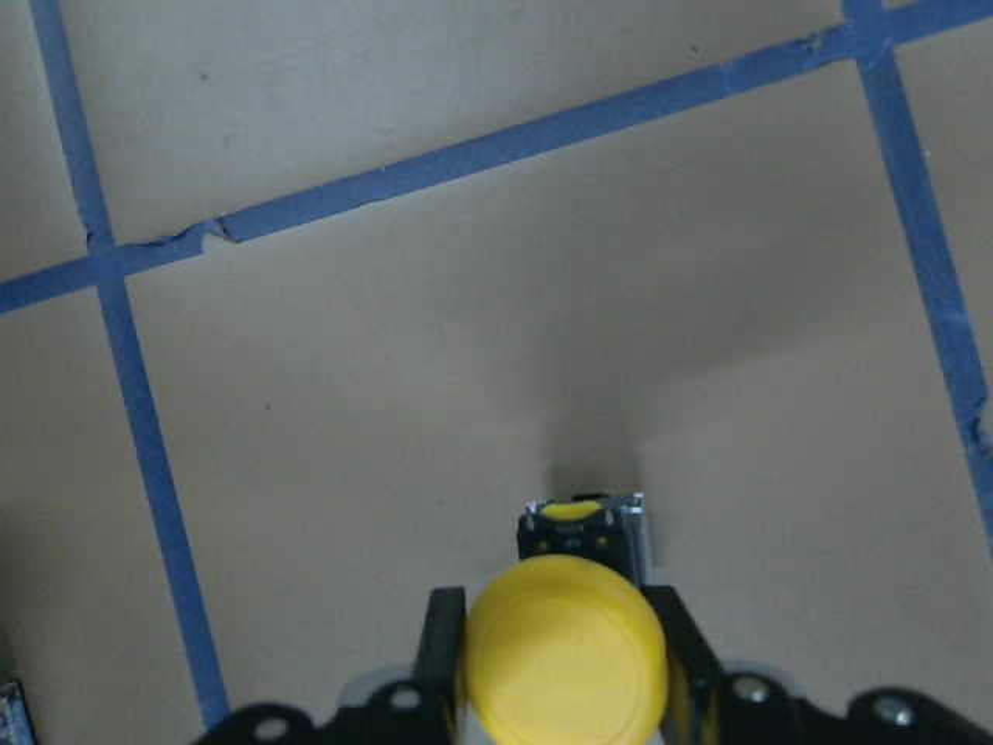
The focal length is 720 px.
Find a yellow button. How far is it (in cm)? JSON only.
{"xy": [563, 637], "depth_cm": 13.5}
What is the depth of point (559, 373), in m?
0.21
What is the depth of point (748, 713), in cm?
10.6
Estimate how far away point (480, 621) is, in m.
0.14
